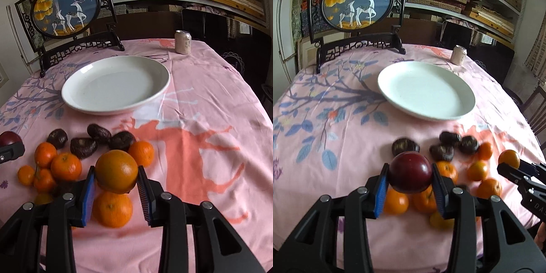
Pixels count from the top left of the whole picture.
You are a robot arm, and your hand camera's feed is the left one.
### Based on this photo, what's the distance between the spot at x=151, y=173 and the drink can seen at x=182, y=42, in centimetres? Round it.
48 centimetres

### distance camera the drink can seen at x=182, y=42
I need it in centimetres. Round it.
41 centimetres

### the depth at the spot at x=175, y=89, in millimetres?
300 millimetres

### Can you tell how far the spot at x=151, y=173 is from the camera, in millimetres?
187 millimetres

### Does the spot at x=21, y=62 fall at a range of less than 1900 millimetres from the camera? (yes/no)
yes

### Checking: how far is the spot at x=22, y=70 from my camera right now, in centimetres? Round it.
99 centimetres

